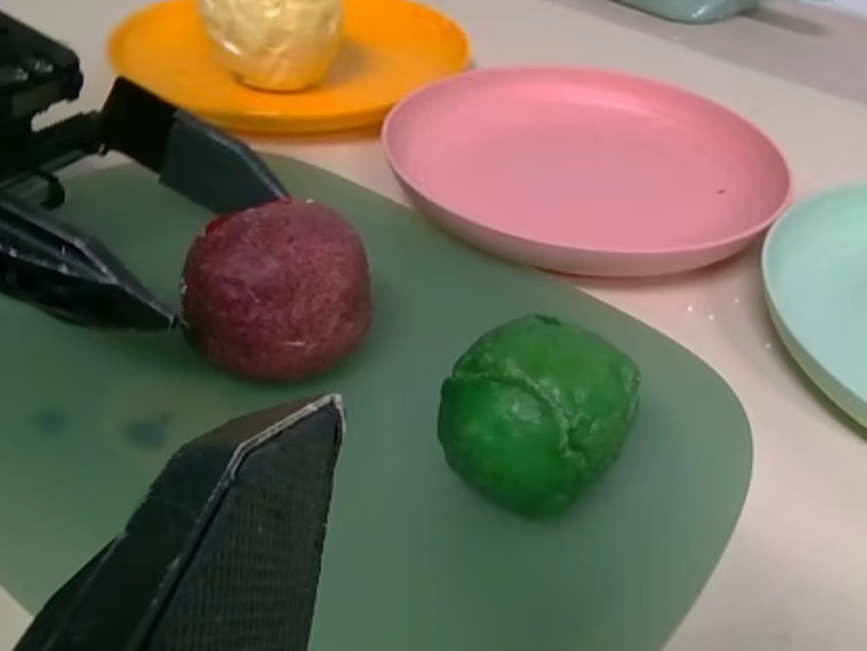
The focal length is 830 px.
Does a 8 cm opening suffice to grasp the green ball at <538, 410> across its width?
Yes
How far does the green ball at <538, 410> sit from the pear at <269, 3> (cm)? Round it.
30
